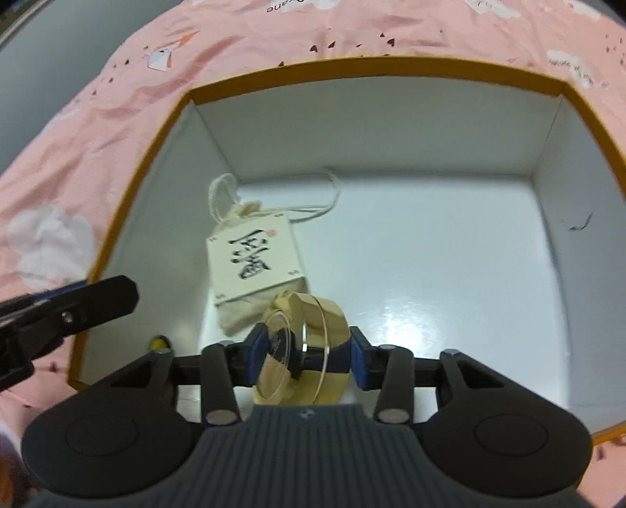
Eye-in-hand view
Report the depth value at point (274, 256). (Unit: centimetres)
Maybe 20.5 centimetres.
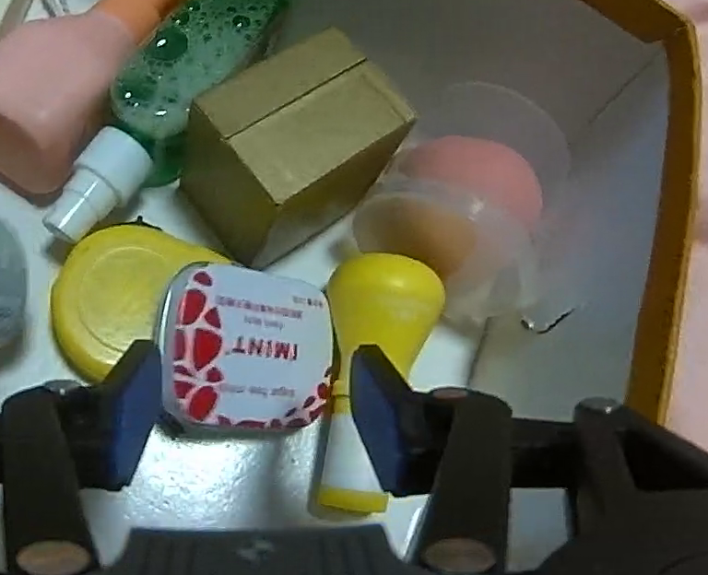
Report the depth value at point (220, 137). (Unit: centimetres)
Maybe 19.4 centimetres.
